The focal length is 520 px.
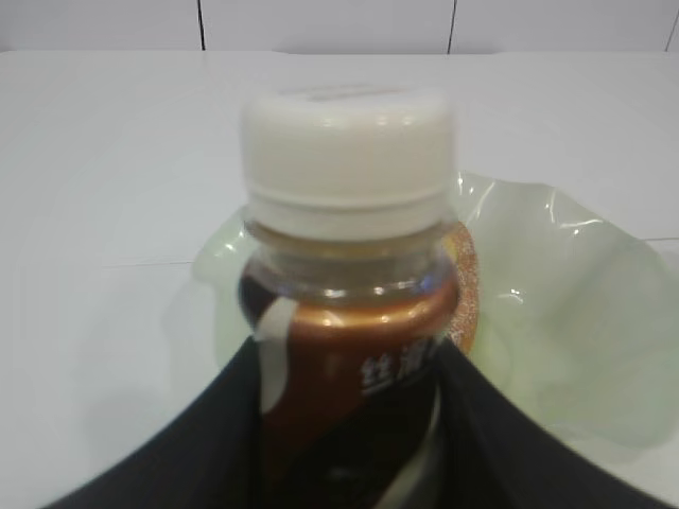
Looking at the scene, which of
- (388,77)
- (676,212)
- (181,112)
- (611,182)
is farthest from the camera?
(388,77)

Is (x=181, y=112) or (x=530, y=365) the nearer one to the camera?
(x=530, y=365)

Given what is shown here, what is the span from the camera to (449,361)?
0.103 metres

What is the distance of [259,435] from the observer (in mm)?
97

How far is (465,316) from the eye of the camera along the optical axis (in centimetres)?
23.0

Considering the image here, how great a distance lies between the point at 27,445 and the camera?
0.708ft

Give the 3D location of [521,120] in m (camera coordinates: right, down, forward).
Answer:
(0.203, -0.130, 0.586)

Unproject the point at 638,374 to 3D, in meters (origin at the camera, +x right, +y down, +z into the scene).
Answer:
(0.122, 0.057, 0.216)

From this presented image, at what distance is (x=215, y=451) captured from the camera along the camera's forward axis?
2.96 inches

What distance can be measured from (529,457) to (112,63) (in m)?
0.810

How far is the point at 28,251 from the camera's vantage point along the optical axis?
0.339 m

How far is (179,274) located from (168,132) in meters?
0.255

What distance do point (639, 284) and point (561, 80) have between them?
0.565 m

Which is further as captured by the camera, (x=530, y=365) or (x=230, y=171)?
(x=230, y=171)

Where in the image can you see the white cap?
[348,147]

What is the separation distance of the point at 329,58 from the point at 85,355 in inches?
25.66

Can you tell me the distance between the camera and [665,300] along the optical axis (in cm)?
23.4

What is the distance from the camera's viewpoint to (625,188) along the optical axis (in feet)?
1.463
